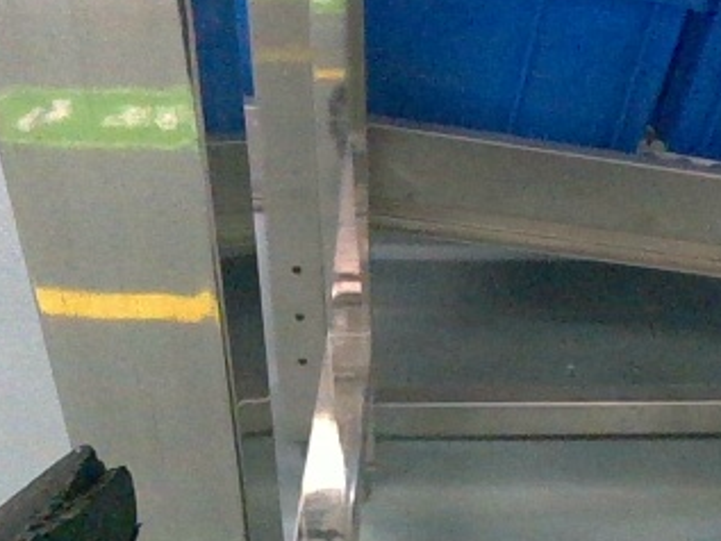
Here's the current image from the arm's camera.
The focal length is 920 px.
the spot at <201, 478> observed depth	8.1 inches
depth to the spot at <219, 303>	7.2 inches
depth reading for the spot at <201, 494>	8.2 inches
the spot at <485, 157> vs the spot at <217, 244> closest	The spot at <217, 244>
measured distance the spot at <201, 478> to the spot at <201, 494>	0.2 inches
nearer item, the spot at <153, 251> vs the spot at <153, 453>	The spot at <153, 251>
